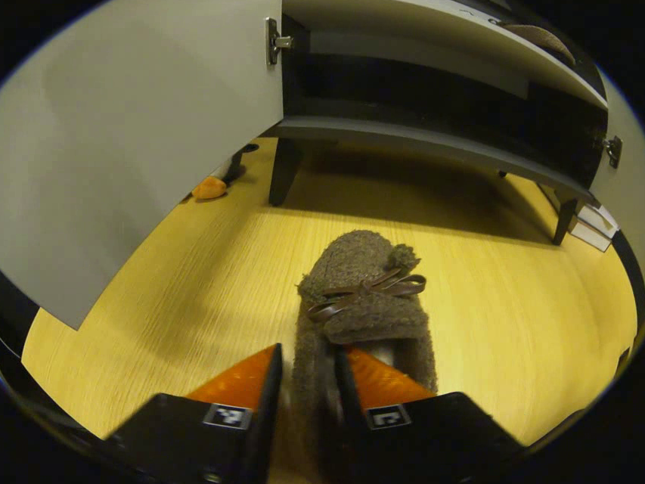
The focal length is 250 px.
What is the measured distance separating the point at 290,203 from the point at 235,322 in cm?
19.3

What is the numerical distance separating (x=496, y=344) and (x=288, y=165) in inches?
12.65

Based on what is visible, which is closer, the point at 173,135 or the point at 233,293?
the point at 173,135

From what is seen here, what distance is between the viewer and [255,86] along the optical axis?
149 mm

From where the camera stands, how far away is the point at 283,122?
0.215 m

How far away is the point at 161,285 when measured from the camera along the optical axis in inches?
8.04

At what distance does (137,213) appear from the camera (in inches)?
3.28

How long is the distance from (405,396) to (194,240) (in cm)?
27.1

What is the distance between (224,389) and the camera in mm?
83

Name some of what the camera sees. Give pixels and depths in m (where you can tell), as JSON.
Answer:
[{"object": "yellow wood floor", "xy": [152, 285], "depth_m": 0.203}, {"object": "shoe cabinet", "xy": [439, 141], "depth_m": 0.192}, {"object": "brown fuzzy slipper", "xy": [364, 307]}]

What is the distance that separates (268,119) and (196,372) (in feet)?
0.811

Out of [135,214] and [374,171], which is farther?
[374,171]

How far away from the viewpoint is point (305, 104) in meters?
0.224

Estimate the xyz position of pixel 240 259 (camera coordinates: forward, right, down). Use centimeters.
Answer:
(24.0, -8.5, 2.0)

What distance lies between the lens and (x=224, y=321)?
0.599 ft

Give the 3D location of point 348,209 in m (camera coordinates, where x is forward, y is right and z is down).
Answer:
(0.311, 0.034, -0.049)

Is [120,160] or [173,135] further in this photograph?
[173,135]

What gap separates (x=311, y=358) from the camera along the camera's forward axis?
0.409ft
